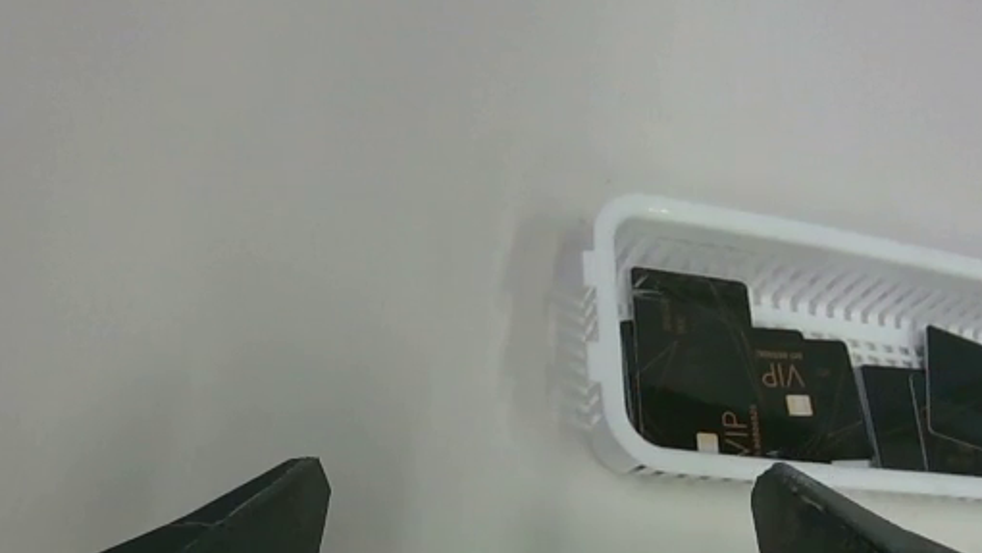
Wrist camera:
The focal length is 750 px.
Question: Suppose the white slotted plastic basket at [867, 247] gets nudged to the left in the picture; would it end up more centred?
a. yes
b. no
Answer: a.

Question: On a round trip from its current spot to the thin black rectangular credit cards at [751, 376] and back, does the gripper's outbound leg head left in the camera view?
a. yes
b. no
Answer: b.

